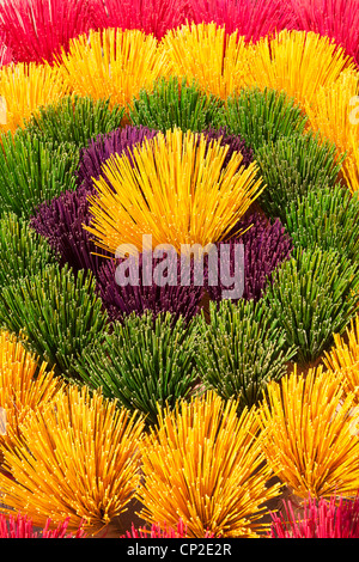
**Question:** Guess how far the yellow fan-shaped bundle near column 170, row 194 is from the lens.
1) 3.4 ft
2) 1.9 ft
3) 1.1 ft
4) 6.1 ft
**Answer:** 4

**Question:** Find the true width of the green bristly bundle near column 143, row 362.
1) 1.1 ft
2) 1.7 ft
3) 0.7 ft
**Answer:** 3

